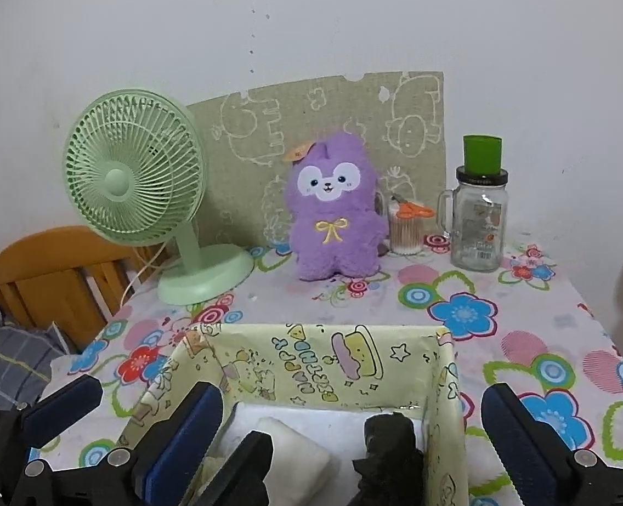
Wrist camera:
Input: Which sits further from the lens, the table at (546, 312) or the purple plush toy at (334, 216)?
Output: The purple plush toy is more distant.
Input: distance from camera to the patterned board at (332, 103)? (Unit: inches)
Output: 20.0 in or so.
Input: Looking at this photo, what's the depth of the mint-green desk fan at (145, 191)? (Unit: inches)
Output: Maybe 14.7 in.
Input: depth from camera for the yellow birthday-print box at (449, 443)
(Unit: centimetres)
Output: About 13.3 cm.
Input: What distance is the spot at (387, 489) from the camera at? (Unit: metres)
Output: Roughly 0.160 m.
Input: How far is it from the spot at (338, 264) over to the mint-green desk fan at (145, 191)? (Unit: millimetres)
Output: 275 mm
